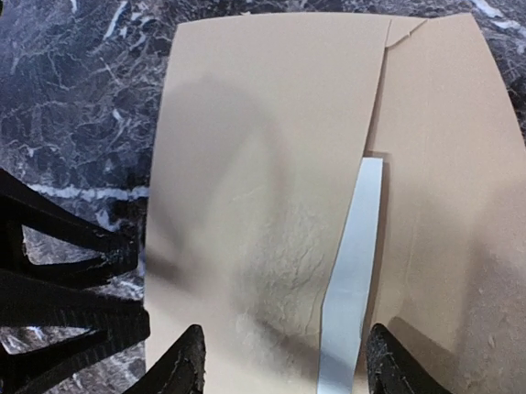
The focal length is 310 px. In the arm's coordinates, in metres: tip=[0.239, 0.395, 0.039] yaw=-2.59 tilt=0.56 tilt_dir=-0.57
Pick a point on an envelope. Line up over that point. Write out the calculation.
Envelope: at (278, 102)
Going straight down, the gripper lands at: (296, 325)
Gap right in the image: about -0.006 m
Gap up in the image: about 0.081 m
Image right, in the arm's axes = (cos(yaw), sin(yaw)) = (cos(-2.59), sin(-2.59)) = (-0.852, -0.524)
Image up, in the arm's axes = (-sin(yaw), cos(yaw)) = (0.524, -0.852)
Move = gap right * image right + gap up * image up = -0.006 * (-0.852, -0.524) + 0.081 * (0.524, -0.852) = (0.048, -0.066) m
Goal = tip + move = (0.239, 0.395) + (0.048, -0.066) = (0.287, 0.329) m
Distance to move = sqrt(0.048^2 + (-0.066)^2) = 0.082 m
Lined up before the move (within 0.02 m)? 0.082 >= 0.02, so no
